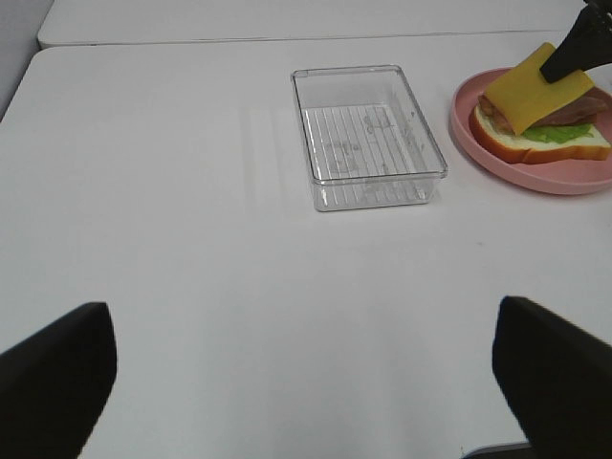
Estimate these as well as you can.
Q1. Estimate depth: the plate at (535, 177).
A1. 48.7 cm.

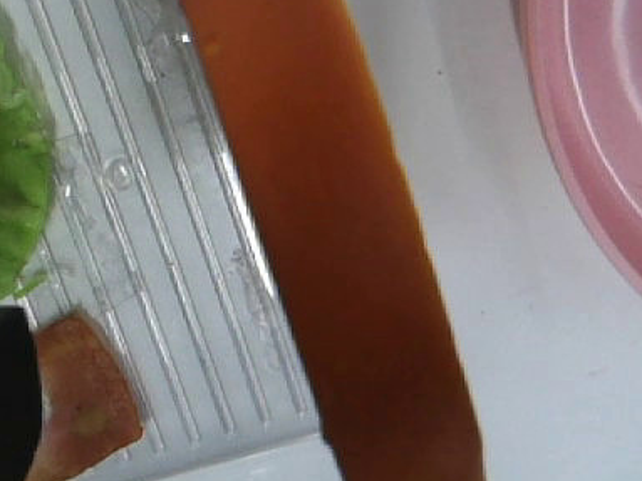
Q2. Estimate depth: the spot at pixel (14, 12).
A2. 22.1 cm.

